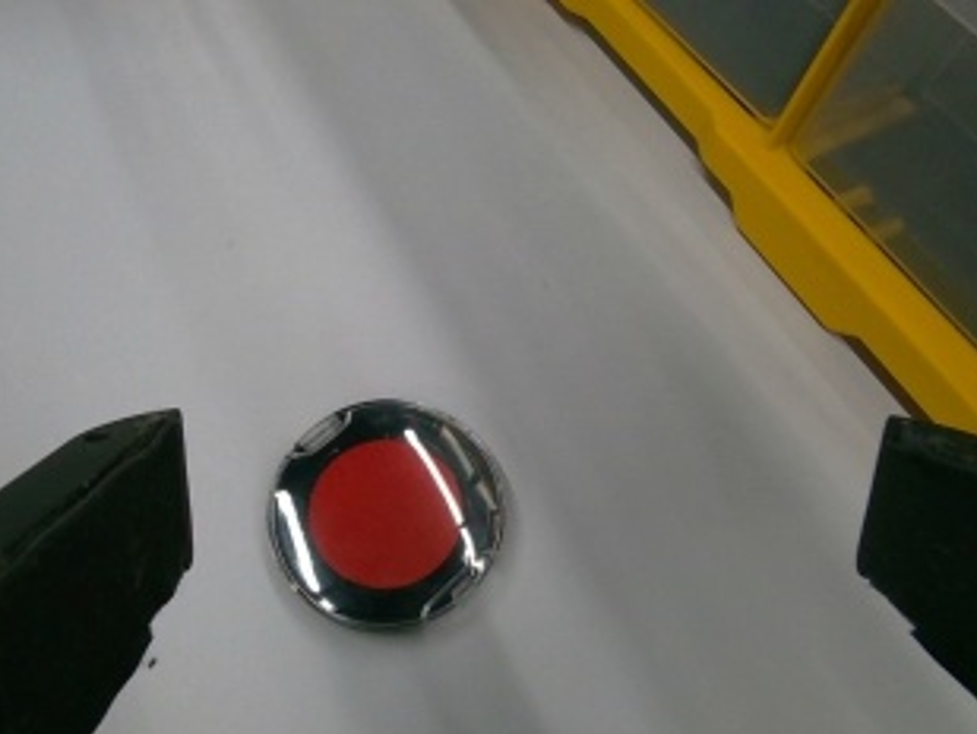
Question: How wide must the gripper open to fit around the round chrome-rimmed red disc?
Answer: The round chrome-rimmed red disc: about 0.062 meters.

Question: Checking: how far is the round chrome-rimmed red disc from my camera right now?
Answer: Around 0.181 meters.

